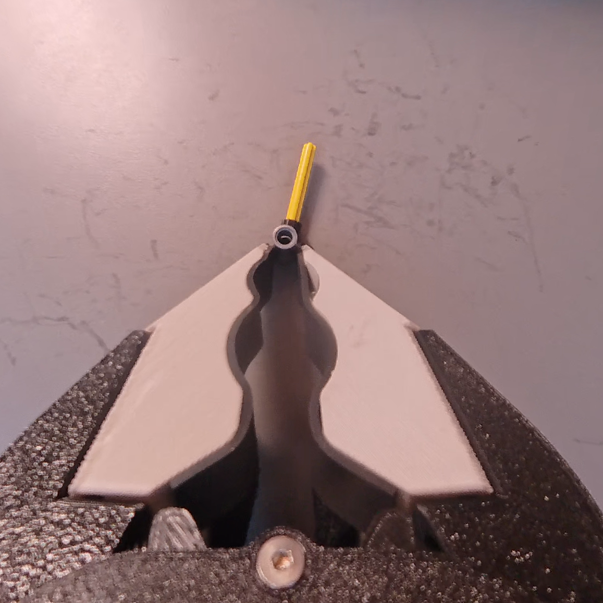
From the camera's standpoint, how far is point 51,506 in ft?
0.201

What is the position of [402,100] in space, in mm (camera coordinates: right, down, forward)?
(41, -82, 171)

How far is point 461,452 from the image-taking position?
0.071 m

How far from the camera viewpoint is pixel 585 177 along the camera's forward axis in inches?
6.63

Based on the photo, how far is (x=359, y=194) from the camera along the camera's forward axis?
6.36 inches

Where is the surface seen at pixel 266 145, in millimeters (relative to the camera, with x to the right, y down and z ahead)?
(-14, -61, 163)

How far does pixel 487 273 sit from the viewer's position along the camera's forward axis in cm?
15.8

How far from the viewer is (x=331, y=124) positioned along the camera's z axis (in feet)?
0.548

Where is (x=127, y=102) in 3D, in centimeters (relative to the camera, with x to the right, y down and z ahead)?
(-6.9, -7.9, 16.3)

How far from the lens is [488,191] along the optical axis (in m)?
0.165

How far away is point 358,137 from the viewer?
0.547 feet

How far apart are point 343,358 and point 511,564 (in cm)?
4.5

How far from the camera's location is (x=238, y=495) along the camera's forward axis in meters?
0.074

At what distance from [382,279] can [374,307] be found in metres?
0.052
